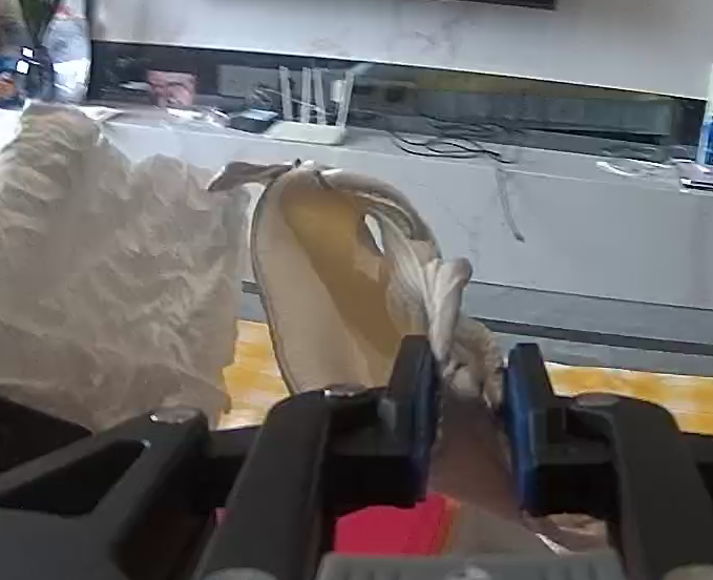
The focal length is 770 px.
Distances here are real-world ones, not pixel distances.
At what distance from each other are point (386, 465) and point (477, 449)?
0.042 meters

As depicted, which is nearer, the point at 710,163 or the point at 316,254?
the point at 316,254

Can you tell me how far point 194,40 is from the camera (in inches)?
86.07

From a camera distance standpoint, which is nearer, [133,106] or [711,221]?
[711,221]

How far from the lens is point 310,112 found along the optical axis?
6.916ft

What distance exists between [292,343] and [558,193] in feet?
5.700

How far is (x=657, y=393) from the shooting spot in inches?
28.67

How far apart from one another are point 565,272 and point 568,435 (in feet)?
6.034

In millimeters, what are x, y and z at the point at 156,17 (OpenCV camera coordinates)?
(-611, -783, 2189)

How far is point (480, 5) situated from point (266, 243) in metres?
1.927

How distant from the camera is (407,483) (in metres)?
0.094

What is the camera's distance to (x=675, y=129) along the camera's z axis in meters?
1.916

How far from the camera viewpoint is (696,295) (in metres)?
1.806

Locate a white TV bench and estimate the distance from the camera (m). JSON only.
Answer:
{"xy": [591, 203], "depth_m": 1.794}

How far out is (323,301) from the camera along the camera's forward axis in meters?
0.155

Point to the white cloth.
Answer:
(87, 276)

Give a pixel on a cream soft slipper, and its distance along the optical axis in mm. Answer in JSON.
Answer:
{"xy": [339, 276], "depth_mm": 157}

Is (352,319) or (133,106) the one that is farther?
(133,106)

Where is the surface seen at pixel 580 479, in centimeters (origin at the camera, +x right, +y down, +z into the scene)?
(2.7, 2.4, 9.2)

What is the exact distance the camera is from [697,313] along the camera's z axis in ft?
5.932
